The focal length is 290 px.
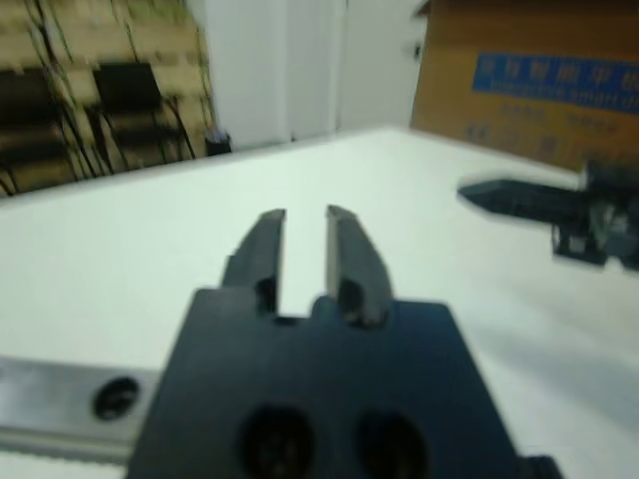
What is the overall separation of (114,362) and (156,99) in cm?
241.3

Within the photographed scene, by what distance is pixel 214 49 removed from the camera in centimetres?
218.9

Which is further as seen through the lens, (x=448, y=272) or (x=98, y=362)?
(x=448, y=272)

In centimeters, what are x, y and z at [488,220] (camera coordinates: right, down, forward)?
(25.9, -2.9, 40.9)

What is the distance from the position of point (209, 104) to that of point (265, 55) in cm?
60.1

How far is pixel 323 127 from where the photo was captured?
9.595 feet

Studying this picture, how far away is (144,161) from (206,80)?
0.810 meters

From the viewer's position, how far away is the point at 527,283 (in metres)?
0.296

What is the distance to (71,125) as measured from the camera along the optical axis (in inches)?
78.82

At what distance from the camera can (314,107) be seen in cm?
278.3

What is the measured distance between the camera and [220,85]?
2309mm

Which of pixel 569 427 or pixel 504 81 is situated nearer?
pixel 569 427

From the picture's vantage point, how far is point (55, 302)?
277mm

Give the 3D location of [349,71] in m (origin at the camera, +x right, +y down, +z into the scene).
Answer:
(0.422, -1.497, 2.596)

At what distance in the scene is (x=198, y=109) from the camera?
2407mm

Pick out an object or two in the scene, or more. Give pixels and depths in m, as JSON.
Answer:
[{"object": "cardboard carton", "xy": [539, 81], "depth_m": 0.769}]

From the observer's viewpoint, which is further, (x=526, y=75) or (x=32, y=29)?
(x=32, y=29)

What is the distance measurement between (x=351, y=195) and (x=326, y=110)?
2664 mm
